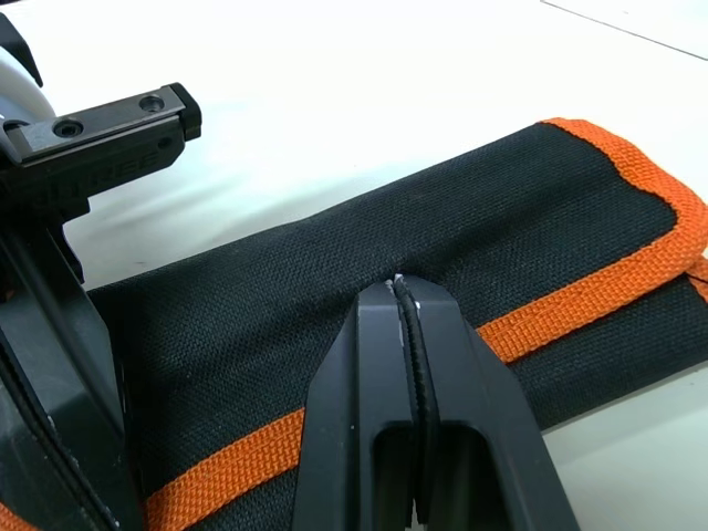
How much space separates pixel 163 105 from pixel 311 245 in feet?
0.17

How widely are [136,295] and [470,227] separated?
8.7cm

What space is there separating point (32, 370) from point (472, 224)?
96 millimetres

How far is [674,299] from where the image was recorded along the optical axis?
0.09 meters

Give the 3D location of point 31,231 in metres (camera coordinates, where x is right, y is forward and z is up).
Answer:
(-0.071, 0.095, 0.007)

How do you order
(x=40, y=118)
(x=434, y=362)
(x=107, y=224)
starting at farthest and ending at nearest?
1. (x=107, y=224)
2. (x=40, y=118)
3. (x=434, y=362)

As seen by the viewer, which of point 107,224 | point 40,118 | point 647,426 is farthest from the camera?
point 107,224

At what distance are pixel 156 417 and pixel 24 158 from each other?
61mm

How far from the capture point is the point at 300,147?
0.566 feet

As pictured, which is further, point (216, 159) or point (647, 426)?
point (216, 159)

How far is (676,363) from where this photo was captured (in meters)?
0.09

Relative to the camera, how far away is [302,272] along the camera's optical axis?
0.11 meters

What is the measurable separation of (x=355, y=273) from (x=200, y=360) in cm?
4.1

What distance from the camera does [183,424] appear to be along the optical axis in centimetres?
9.1

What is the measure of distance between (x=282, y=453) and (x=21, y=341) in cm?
5.2

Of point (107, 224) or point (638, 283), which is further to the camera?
point (107, 224)

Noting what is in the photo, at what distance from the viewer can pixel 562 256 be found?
10.2 cm

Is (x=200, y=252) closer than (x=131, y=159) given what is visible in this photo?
No

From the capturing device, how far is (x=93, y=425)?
0.249 feet

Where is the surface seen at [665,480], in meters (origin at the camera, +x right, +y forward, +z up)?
(0.060, 0.082, -0.042)

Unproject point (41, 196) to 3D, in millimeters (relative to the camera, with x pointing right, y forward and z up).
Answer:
(-70, 97, 15)

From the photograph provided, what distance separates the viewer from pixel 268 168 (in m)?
0.17

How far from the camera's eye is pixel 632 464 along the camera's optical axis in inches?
3.32
